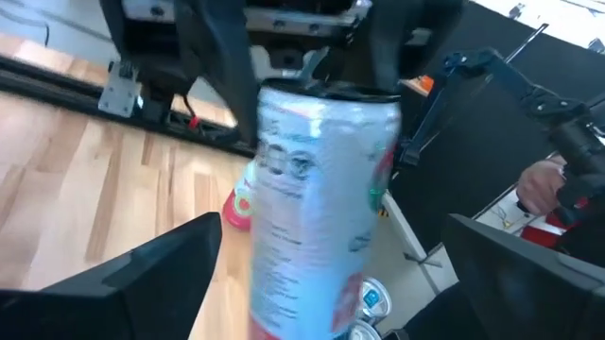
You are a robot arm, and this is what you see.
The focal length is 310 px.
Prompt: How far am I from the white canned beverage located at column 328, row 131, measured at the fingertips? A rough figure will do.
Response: Looks like 3 centimetres.

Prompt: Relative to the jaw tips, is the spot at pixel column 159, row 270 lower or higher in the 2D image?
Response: In the 2D image, the spot at pixel column 159, row 270 appears lower than the jaw tips.

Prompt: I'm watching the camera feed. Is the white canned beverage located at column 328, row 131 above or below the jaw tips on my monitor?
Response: The white canned beverage located at column 328, row 131 appears above the jaw tips in the photo.

